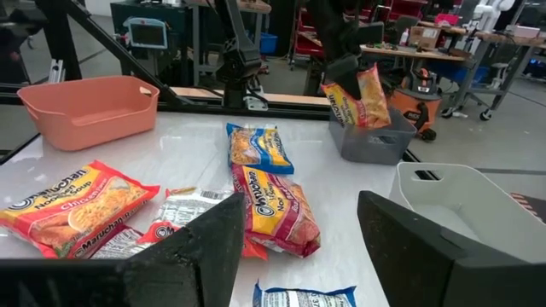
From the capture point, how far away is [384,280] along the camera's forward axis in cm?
8.6

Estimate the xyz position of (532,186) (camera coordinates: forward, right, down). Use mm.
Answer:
(2180, 2056, 248)

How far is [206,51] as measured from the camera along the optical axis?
2813mm

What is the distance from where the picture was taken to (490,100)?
3.632 meters

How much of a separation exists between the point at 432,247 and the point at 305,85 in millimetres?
3224

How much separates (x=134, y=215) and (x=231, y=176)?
159 millimetres

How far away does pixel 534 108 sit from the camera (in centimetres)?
398.4

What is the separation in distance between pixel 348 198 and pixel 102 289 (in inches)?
17.71

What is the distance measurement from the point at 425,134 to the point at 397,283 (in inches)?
116.69

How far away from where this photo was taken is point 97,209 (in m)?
0.328

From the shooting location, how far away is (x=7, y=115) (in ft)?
7.309

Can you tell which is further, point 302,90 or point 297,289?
point 302,90

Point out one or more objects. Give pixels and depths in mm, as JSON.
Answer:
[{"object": "grey bin", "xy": [374, 140], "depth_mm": 528}]

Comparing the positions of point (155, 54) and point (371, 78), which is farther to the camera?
point (155, 54)

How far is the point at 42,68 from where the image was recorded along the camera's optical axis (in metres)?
3.084

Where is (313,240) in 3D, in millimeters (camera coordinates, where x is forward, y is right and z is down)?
(338, 48, 104)

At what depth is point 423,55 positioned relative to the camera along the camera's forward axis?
117.99 inches

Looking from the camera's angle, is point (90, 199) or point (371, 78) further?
point (371, 78)
